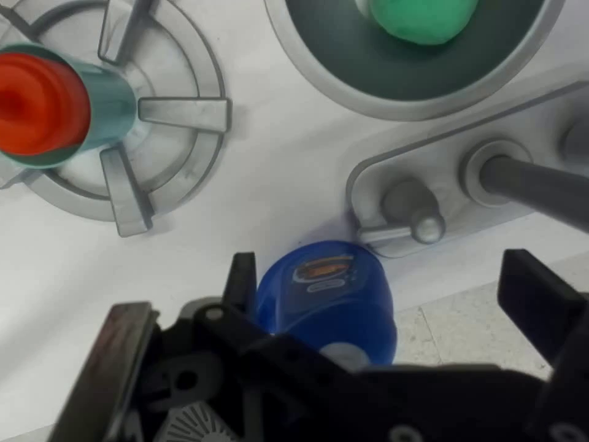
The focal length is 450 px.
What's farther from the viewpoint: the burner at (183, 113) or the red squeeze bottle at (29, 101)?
The burner
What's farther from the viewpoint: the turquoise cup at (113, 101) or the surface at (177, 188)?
The surface at (177, 188)
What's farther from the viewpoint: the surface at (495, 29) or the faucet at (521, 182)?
The surface at (495, 29)
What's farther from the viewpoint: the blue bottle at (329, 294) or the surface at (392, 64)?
The surface at (392, 64)
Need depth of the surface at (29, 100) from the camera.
About 15.4 cm
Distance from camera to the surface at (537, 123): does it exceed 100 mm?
Yep
